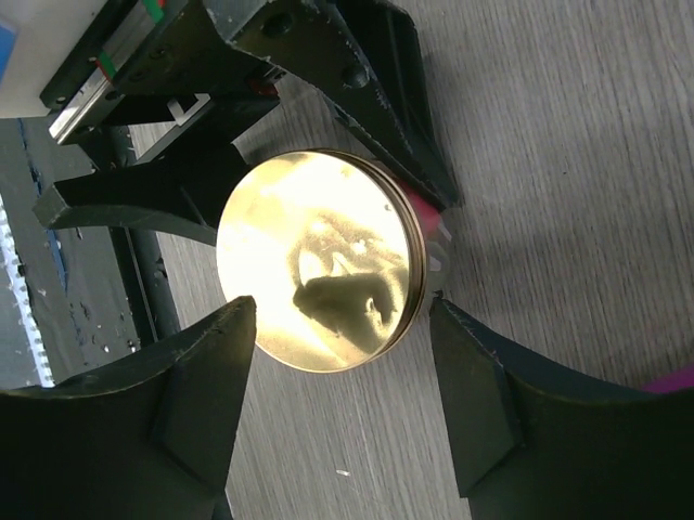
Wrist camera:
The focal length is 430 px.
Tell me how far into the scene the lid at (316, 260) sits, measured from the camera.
149mm.
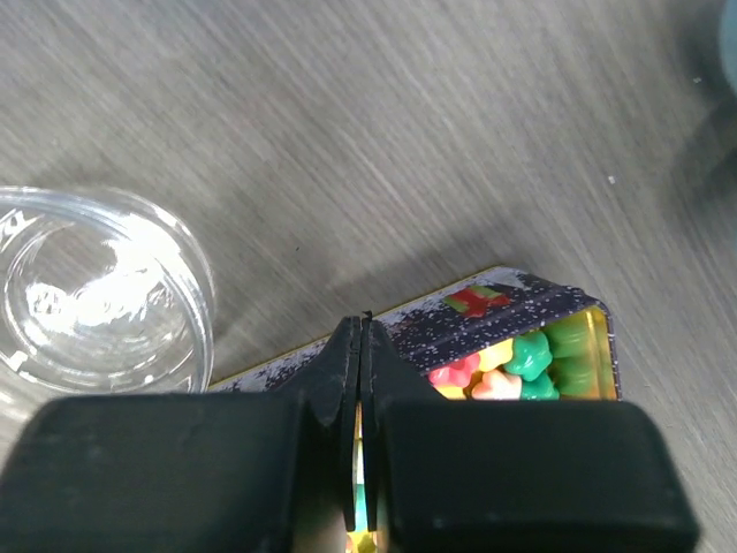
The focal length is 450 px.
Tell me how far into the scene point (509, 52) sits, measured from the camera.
186mm.
